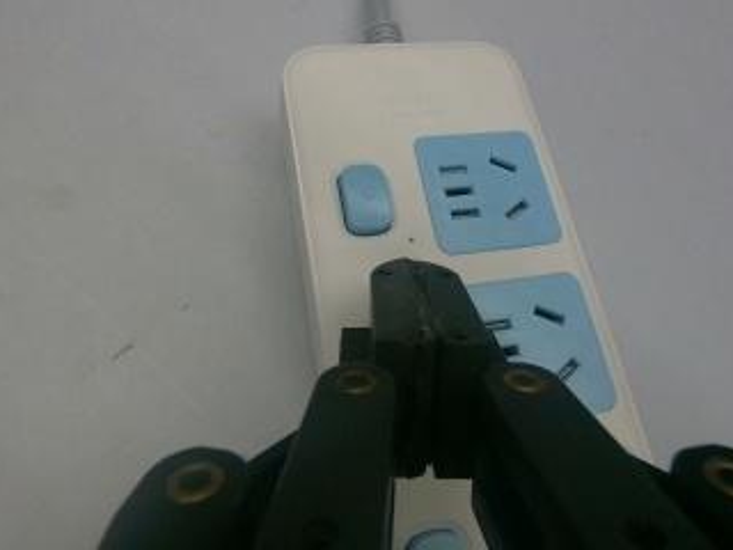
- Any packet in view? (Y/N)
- N
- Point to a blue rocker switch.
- (363,200)
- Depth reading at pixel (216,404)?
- 130 mm
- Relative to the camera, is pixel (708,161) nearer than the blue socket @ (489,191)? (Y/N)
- N
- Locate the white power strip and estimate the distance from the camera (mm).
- (420,161), 130 mm
